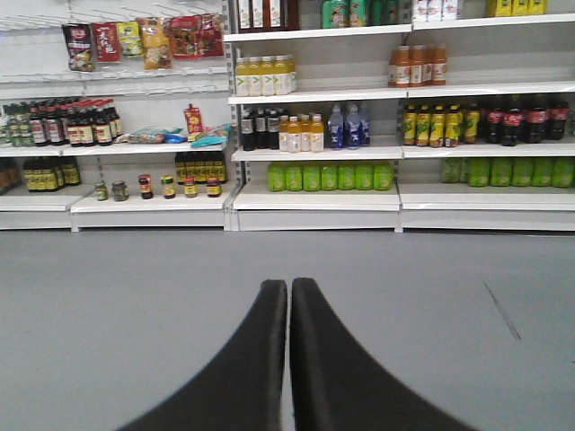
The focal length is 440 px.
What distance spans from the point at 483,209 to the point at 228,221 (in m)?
1.30

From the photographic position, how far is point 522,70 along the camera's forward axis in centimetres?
229.0

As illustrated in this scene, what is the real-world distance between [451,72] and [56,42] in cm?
221.2

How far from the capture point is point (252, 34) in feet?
7.03

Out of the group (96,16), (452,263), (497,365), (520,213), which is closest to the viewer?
(497,365)

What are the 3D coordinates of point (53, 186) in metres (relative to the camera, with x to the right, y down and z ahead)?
(-1.400, -0.095, 2.723)

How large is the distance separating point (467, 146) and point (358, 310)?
42.32 inches

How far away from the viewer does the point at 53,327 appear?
1707mm

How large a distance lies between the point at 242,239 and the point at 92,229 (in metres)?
0.91

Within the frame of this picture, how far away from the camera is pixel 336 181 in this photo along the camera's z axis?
96.64 inches

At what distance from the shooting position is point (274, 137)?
93.31 inches

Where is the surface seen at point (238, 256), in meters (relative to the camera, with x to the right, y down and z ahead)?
(-0.224, 0.265, 2.159)

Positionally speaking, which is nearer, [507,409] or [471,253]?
[507,409]

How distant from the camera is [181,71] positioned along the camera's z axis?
99.57 inches

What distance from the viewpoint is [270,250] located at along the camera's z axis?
2190 mm

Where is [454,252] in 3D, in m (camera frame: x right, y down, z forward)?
(0.789, 0.237, 2.077)

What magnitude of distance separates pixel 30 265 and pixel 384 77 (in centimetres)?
203.7

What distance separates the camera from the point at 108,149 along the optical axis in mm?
2411

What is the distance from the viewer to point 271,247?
2.23m

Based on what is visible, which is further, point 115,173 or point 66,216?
point 115,173

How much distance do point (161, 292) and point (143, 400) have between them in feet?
2.00

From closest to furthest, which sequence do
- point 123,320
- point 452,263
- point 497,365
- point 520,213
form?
point 497,365 → point 123,320 → point 452,263 → point 520,213

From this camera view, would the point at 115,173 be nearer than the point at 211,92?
No
